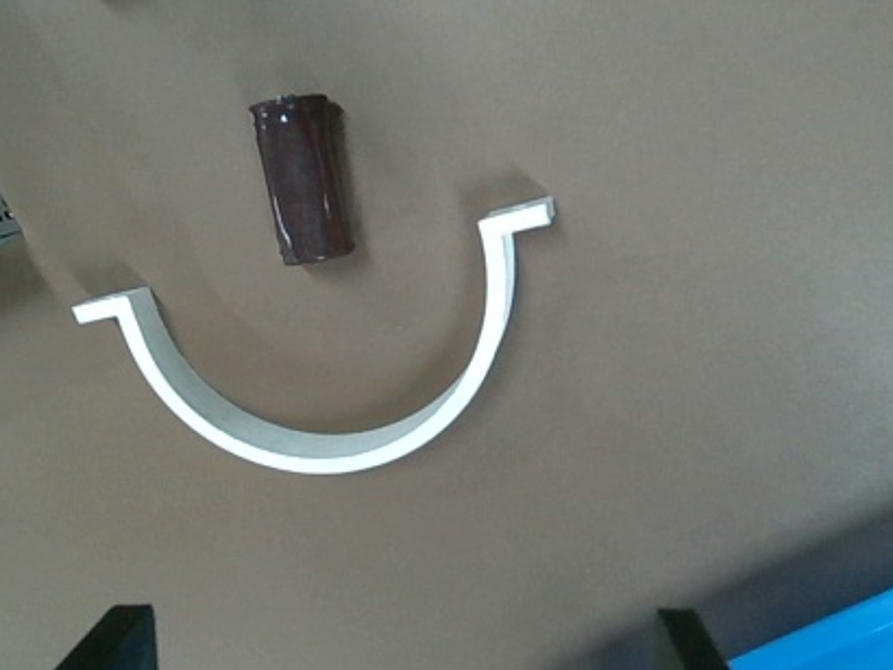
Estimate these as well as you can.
Should the robot shift its gripper right or left to make more space between the gripper and the white curved plastic clip near (249, 436)?

right

Should the gripper be moved down or up in the picture so that it moves toward the brown capacitor near (299, 135)?

up

The brown capacitor near (299, 135) stays where it is. Does the white curved plastic clip near (249, 436) need to move up or down in the image to get there?

up

Which side should the gripper move toward to increase its distance from the brown capacitor near (299, 135)?

right

